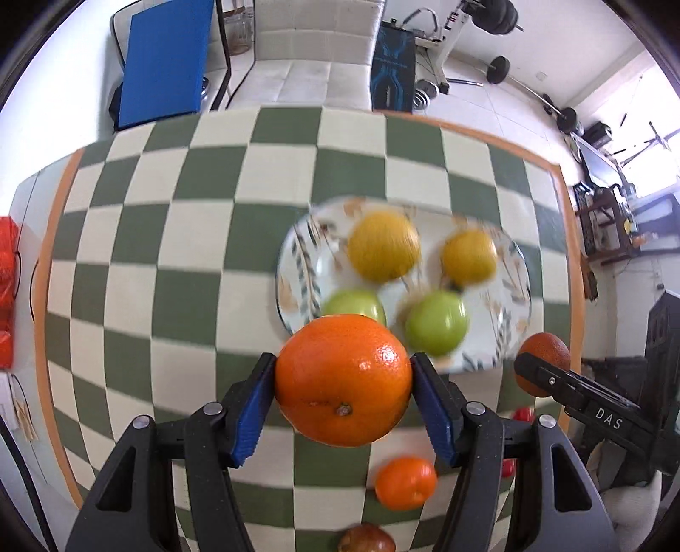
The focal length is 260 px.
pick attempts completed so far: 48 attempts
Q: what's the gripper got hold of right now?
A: a round orange fruit
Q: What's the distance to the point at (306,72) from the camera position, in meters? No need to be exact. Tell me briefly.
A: Roughly 0.62 m.
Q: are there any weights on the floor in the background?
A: yes, there are
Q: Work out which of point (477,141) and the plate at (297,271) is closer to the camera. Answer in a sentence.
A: Pretty sure it's the plate at (297,271).
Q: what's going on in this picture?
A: a black gripper is over a checkered table with a patterned plate and some fruit on it, with chairs and gym weights in the background.
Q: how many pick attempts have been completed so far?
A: 48 attempts have been completed so far.
